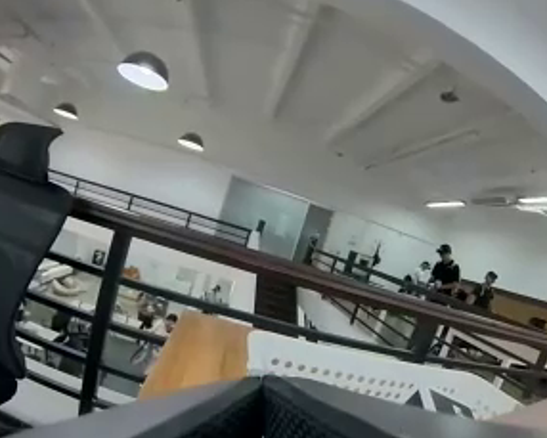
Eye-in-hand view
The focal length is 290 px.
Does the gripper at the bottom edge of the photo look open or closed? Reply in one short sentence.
The gripper looks closed, with its two dark fingers meeting in the middle.
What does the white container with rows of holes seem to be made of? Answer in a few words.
White plastic
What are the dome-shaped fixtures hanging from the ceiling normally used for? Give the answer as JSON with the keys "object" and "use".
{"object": "ceiling lamp", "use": "lighting a room"}
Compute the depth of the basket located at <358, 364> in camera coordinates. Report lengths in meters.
0.31 m
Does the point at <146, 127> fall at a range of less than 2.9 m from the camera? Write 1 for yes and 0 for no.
0
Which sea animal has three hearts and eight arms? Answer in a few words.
An octopus
